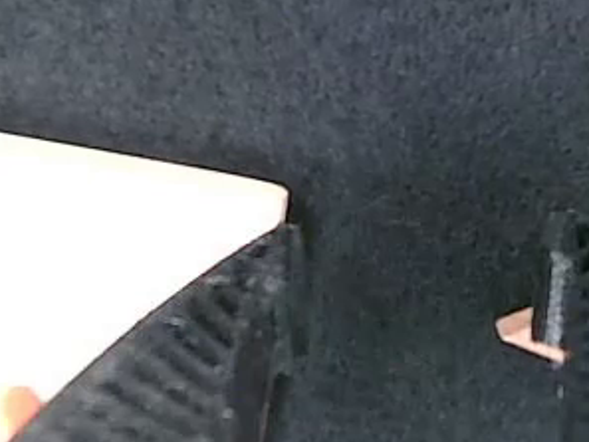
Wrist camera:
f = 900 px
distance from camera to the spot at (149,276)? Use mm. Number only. 135
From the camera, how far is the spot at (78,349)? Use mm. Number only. 138
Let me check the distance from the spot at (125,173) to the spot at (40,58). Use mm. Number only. 21
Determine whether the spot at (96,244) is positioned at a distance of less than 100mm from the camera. No
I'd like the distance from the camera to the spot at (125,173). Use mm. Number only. 130
